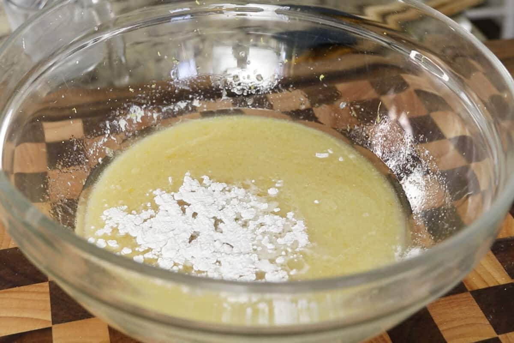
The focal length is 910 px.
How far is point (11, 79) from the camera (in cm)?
42.4
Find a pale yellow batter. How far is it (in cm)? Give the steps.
Position in the image: (267, 159)
Opposite edges: (115, 159), (403, 213)
Size in pixels = √((403 - 115)² + (213 - 159)²) = 293 px
Actual size ≈ 15.0 cm
Distance = focal length × actual size / size in pixels = 910 × 15.0 / 293 = 46.6 cm
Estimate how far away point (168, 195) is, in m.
0.450
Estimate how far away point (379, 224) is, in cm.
44.5
